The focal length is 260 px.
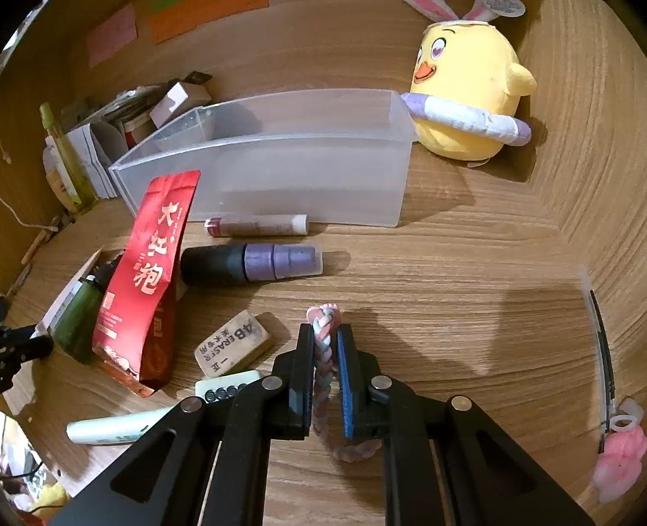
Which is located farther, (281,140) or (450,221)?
(450,221)

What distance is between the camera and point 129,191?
190mm

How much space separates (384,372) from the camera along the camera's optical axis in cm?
11.7

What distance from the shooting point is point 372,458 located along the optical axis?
0.09 meters

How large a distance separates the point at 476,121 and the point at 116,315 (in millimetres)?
293

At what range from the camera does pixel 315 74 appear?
0.30 metres

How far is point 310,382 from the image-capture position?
0.08 meters

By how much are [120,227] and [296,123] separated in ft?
0.81

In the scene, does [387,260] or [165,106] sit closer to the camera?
[387,260]

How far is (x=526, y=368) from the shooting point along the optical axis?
10.4 cm

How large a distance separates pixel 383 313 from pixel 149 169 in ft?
0.69

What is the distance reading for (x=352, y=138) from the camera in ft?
0.45

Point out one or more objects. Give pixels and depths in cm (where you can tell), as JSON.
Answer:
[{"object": "eraser", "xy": [232, 343], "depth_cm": 12.3}, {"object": "purple-capped bottle", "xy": [251, 263], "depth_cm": 14.8}, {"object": "yellow plush chick", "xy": [465, 83], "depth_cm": 16.9}, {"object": "lip tube", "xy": [255, 225], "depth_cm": 18.6}, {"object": "clear plastic bin", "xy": [259, 175]}]

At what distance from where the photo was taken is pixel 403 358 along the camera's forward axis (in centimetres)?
12.1

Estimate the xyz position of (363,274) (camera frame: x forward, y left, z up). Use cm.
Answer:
(16.0, -2.5, -0.7)

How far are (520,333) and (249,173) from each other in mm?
206

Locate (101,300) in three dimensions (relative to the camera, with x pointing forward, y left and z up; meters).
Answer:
(0.129, 0.155, -0.025)

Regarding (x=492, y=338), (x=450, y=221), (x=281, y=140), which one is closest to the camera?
(x=492, y=338)
